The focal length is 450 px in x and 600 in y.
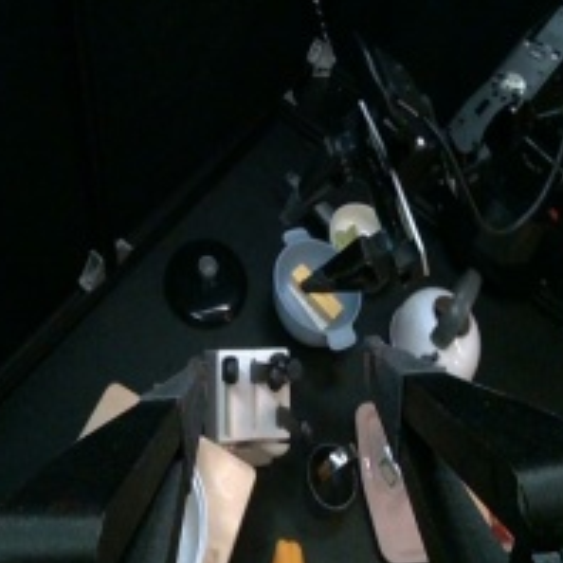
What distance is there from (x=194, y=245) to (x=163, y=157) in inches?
3.91

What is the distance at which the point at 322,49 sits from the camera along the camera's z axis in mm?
897

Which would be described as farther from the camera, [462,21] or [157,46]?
[462,21]

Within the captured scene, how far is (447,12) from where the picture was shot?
824 millimetres

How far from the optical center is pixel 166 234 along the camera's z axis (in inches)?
25.09

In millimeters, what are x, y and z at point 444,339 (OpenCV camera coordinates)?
(202, 54, 550)

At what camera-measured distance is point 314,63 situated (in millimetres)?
895

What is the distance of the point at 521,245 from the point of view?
26.95 inches

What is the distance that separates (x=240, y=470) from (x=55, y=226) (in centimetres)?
28.9

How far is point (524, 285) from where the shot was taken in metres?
0.69

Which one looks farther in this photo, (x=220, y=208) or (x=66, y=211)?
(x=220, y=208)

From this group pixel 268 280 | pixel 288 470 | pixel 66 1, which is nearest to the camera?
pixel 66 1

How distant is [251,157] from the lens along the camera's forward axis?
0.75 metres

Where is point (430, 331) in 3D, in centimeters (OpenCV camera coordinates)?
(19.2, 4.8, 57.3)

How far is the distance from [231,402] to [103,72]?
11.54 inches

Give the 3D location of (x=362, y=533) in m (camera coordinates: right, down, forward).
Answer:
(0.089, 0.208, 0.483)

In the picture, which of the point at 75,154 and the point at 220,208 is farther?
the point at 220,208

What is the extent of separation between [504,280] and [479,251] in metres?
0.05

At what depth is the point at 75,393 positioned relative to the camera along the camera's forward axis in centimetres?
50.2

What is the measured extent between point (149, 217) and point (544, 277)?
0.62 metres

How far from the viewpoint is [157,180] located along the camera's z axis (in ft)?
2.04

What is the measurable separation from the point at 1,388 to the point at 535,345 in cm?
70.6

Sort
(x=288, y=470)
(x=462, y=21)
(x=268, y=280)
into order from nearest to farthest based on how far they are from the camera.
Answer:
(x=288, y=470)
(x=268, y=280)
(x=462, y=21)
